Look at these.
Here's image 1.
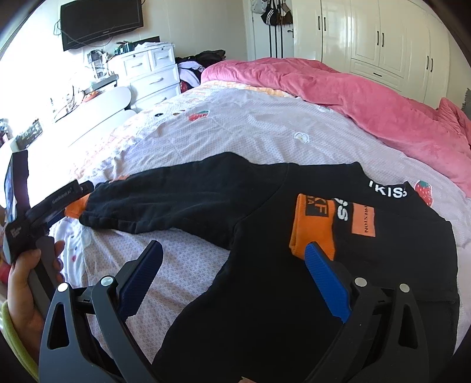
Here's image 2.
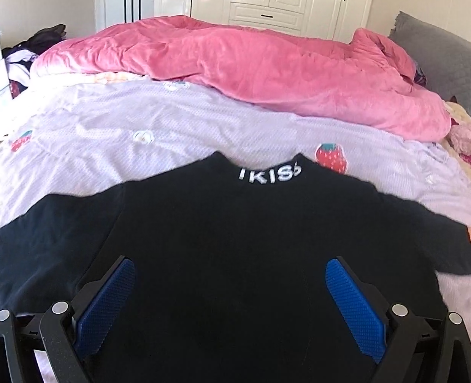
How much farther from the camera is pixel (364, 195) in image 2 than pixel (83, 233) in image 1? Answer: 0.093 meters
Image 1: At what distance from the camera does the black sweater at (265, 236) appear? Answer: 0.188 meters
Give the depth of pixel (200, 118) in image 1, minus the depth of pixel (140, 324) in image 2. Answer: 0.270 meters
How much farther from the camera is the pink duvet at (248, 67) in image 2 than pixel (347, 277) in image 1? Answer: 0.393 meters
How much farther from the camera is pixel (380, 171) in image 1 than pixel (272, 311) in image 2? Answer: 0.078 meters
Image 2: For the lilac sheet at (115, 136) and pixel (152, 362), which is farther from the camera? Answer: the lilac sheet at (115, 136)
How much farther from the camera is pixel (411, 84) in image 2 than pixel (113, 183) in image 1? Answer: 0.604 meters
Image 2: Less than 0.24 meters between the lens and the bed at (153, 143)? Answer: no
